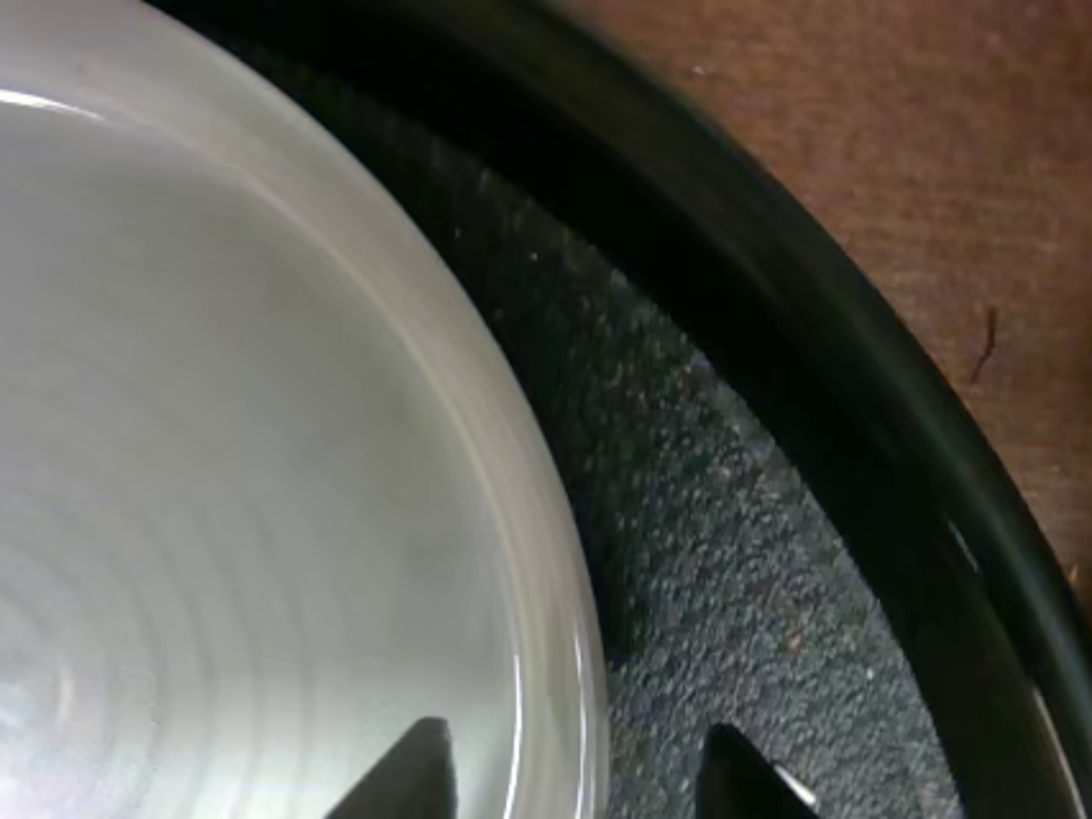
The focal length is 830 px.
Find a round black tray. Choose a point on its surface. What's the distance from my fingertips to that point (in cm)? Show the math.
Where the fingertips would meet: pixel (558, 763), depth ≈ 9.5 cm
Round black tray: pixel (484, 67), depth ≈ 9.2 cm
Forward = object depth - fingertip depth = 9.2 - 9.5 = -0.3 cm
Right of the fingertips ≈ -0.8 cm
Down from the fingertips ≈ -7.8 cm
Distance = √(forward² + right² + down²) = √((-0.3)² + (-0.8)² + (-7.8)²) = 7.8 cm
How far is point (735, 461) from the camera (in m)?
0.109
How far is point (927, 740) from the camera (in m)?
0.111
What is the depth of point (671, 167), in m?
0.090
